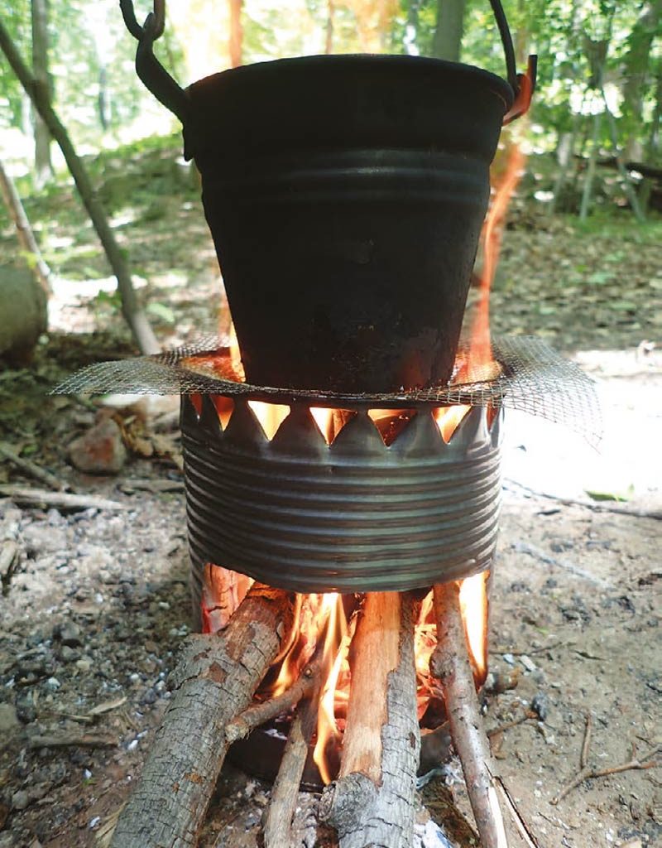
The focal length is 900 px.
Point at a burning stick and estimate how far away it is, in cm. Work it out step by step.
Location: (290, 773)
Edges: (271, 846), (317, 676)
Span in the image = sqrt((317 - 271)^2 + (846 - 676)^2) = 176 px
True span ≈ 8.0 cm
Depth = focal length * true span / span in the image = 900 * 8.0 / 176 = 40.9 cm
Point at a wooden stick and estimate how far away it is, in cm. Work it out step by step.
Location: (608, 771)
Edges: (549, 802), (661, 749)
Span in the image = sqrt((661 - 549)^2 + (802 - 749)^2) = 124 px
True span ≈ 6.2 cm
Depth = focal length * true span / span in the image = 900 * 6.2 / 124 = 45.0 cm
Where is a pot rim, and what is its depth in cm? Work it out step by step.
Location: (363, 64)
Edges: (190, 84), (511, 86)
Span in the image = sqrt((511 - 190)^2 + (86 - 84)^2) = 321 px
True span ≈ 13.7 cm
Depth = focal length * true span / span in the image = 900 * 13.7 / 321 = 38.4 cm
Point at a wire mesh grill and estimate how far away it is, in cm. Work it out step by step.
Location: (510, 387)
Edges: (56, 387), (594, 391)
Span in the image = sqrt((594 - 56)^2 + (391 - 387)^2) = 538 px
True span ≈ 26.2 cm
Depth = focal length * true span / span in the image = 900 * 26.2 / 538 = 43.8 cm
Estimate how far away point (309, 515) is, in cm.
40.9
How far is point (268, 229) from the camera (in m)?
0.42
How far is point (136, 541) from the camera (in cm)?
66.9
